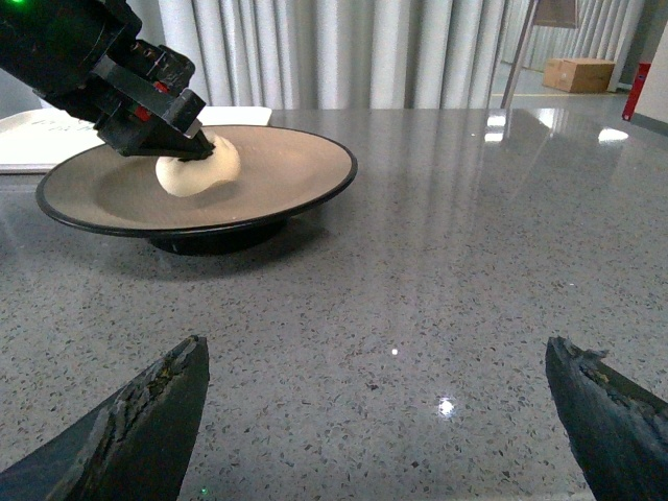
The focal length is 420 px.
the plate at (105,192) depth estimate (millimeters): 314
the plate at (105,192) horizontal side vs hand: left
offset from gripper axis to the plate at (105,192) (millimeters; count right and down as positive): [-182, 46]
